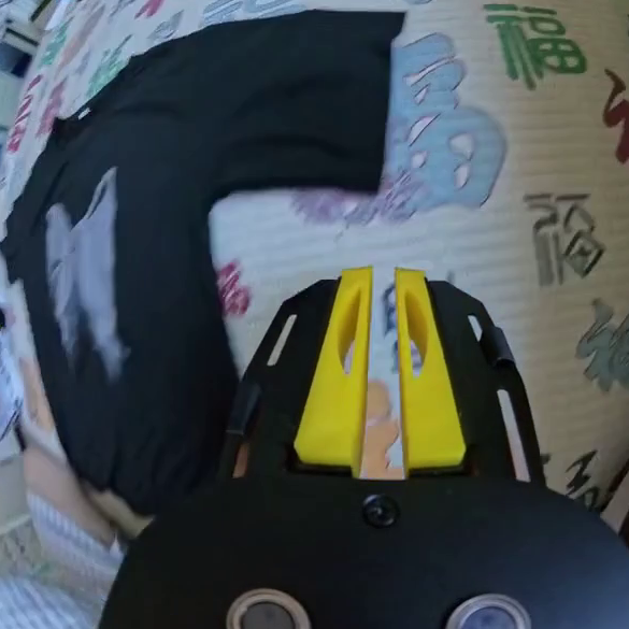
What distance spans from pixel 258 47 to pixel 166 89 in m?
0.106

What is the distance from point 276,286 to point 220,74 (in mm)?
199

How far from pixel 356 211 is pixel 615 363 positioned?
0.733 feet

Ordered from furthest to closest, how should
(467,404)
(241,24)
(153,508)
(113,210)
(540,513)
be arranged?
(153,508), (113,210), (241,24), (467,404), (540,513)

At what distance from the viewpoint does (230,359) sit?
24.2cm

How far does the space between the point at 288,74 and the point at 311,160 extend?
82 mm

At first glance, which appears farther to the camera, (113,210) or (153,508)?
(153,508)

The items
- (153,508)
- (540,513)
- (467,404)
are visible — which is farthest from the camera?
(153,508)

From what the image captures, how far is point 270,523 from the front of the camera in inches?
1.93

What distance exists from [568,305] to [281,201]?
0.217m

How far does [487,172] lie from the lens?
163 millimetres

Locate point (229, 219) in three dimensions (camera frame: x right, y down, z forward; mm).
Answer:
(-68, -71, 227)

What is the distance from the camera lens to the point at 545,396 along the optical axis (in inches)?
6.54

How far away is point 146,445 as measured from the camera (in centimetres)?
30.5

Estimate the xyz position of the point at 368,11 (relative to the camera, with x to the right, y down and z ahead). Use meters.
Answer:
(0.029, -0.250, 0.169)

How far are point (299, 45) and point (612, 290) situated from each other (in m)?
0.313

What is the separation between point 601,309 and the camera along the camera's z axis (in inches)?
5.79

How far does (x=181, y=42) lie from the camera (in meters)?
0.227

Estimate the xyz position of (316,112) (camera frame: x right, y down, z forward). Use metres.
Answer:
(-0.005, -0.145, 0.190)

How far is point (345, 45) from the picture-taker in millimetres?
177

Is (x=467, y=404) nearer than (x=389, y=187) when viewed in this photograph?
Yes

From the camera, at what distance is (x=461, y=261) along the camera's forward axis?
0.176m

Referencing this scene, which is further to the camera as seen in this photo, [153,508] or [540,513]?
[153,508]
